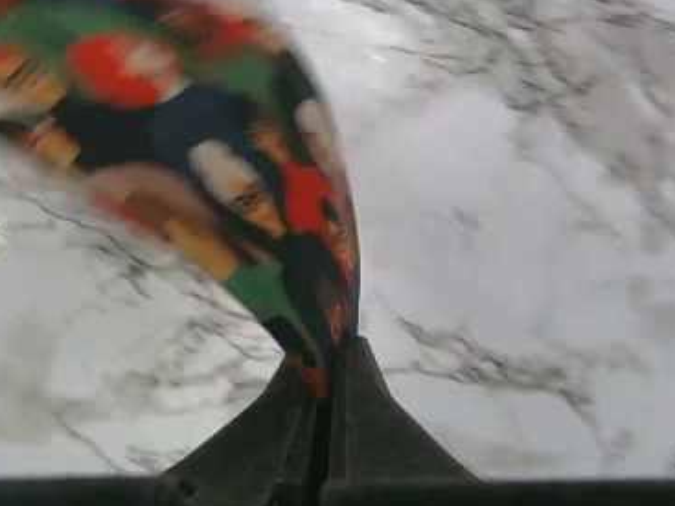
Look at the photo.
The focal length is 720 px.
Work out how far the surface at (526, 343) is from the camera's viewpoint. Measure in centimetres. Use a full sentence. The surface at (526, 343) is at a depth of 31.2 centimetres.
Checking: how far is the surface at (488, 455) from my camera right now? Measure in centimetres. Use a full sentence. In this image, the depth of the surface at (488, 455) is roughly 32.6 centimetres.
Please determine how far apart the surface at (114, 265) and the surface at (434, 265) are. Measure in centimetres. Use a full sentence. The estimated distance from the surface at (434, 265) to the surface at (114, 265) is 12.4 centimetres.
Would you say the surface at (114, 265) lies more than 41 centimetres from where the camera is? No.
